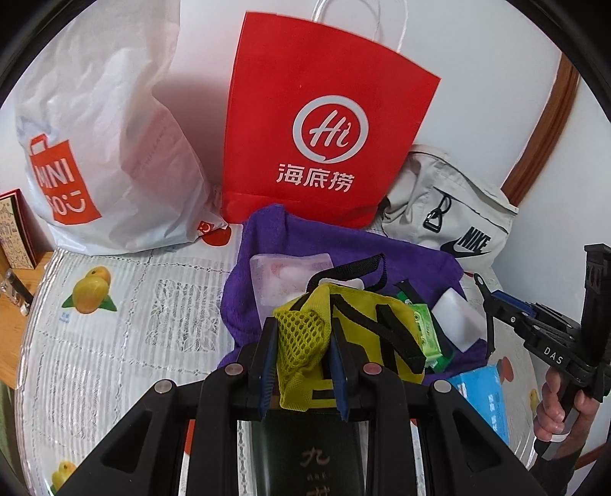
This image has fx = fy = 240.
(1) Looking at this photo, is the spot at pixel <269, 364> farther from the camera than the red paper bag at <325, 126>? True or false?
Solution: false
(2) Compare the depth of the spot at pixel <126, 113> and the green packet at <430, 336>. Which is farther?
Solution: Farther: the green packet at <430, 336>
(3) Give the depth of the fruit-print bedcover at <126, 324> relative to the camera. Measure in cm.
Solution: Approximately 18.9 cm.
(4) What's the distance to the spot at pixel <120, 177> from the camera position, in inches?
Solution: 5.4 in.
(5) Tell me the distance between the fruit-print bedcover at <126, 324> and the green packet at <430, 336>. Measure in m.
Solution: I get 0.338 m.
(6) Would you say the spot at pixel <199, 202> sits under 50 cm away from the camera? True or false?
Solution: true
